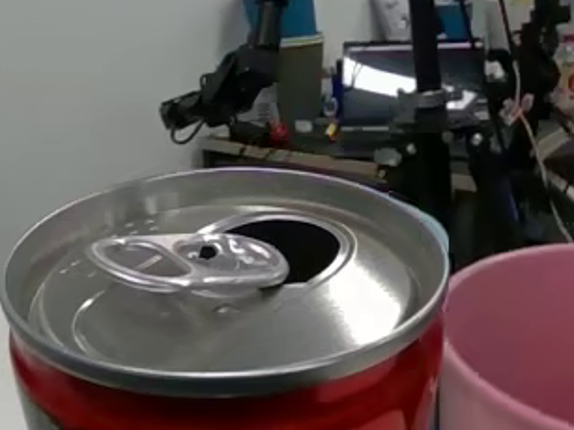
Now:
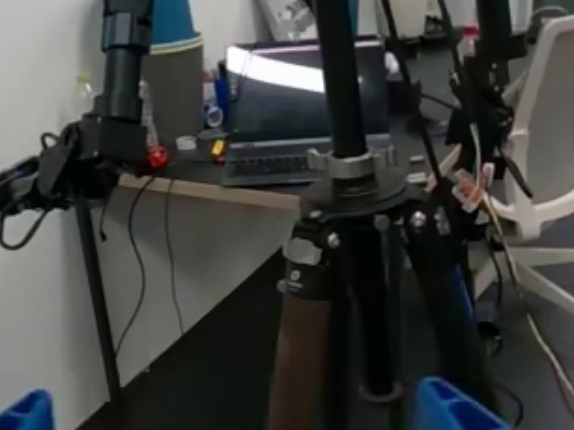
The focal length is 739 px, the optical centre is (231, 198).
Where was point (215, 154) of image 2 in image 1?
[328, 134]
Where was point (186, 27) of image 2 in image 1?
[310, 25]
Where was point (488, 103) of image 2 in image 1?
[538, 59]
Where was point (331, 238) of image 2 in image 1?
[410, 147]
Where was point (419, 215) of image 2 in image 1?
[478, 137]
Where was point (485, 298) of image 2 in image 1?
out of view
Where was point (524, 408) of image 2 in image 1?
out of view
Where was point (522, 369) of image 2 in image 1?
out of view
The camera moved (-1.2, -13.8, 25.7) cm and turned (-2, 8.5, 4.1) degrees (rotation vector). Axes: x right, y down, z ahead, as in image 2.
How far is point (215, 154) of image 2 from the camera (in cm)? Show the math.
In image 1: (328, 134)
Lens distortion: small
With the camera's turn undone = (328, 134) rotated by (2, -8.5, -4.1) degrees = (212, 106)
Disparity in y = 106 - 154 = -48 px
Pixels from centre = 106 - 198 = -92 px
Depth = (focal length × move down - pixels from centre × move ahead) / disparity = (739 × (-13.8) - (-92) × 25.7) / (-48) = (-10198.2 - (-2364.4)) / (-48) = -7833.8 / (-48) = 163.2 cm
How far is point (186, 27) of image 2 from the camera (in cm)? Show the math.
In image 1: (310, 25)
Lens distortion: small
With the camera's turn undone = (310, 25) rotated by (2, -8.5, -4.1) degrees = (187, -3)
Disparity in y = -3 - 27 = -30 px
Pixels from centre = -3 - 198 = -201 px
Depth = (focal length × move down - pixels from centre × move ahead) / disparity = (739 × (-13.8) - (-201) × 25.7) / (-30) = (-10198.2 - (-5165.7)) / (-30) = -5032.5 / (-30) = 167.8 cm
